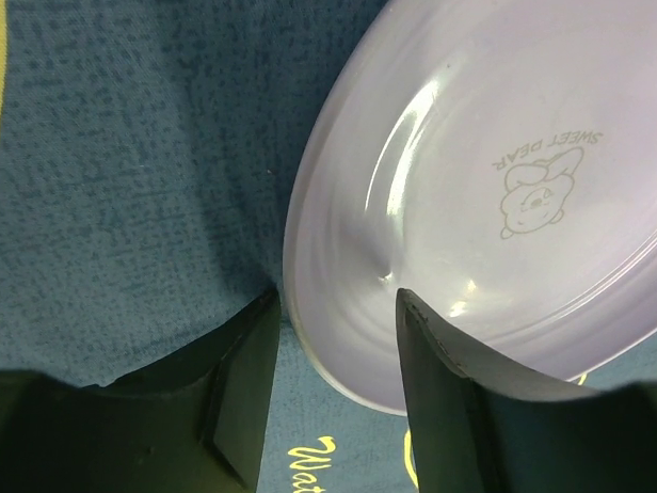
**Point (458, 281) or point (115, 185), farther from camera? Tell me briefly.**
Point (458, 281).

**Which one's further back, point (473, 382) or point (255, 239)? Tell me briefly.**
point (255, 239)

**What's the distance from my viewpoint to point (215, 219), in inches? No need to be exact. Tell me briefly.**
5 inches.

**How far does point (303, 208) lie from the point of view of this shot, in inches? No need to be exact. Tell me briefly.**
The camera is 4 inches from point (303, 208).

